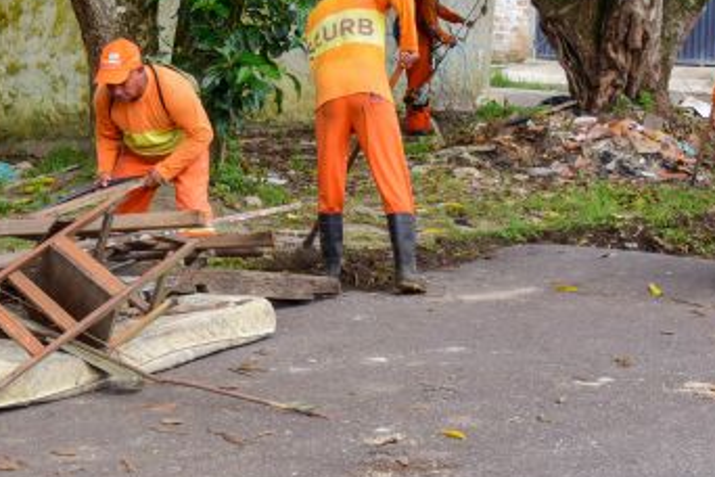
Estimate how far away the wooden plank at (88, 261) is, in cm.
609.8
